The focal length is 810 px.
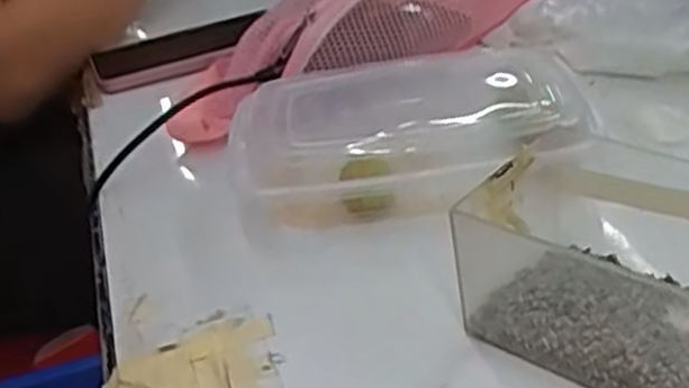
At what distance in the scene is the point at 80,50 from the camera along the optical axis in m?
0.738

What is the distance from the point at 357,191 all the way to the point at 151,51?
31.9 cm

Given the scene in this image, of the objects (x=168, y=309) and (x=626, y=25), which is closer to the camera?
(x=168, y=309)

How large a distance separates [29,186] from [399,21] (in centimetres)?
39.7

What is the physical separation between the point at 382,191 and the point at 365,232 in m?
0.026

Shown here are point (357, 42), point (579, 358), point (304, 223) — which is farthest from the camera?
point (357, 42)

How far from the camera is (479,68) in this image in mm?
518

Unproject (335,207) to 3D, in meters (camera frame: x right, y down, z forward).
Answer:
(-0.005, 0.008, 0.465)

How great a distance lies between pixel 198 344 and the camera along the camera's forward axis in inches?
15.85

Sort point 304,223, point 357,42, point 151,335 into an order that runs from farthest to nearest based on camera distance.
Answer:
point 357,42
point 304,223
point 151,335

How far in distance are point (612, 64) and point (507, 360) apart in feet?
0.974

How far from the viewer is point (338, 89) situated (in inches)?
21.21

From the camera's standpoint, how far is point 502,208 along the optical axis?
373 millimetres

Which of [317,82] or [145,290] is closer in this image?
[145,290]

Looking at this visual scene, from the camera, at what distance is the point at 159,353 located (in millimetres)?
403

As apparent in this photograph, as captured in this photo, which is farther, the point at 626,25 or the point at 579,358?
the point at 626,25

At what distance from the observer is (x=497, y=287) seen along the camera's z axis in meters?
0.382

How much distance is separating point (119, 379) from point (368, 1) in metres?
0.306

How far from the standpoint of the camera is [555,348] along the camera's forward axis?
34.6 cm

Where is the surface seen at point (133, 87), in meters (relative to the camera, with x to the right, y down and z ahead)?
(-0.167, -0.084, 0.679)

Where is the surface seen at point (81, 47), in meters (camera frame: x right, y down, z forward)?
(-0.223, -0.124, 0.735)

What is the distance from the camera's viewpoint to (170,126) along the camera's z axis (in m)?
0.564

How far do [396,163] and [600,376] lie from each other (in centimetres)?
17.1
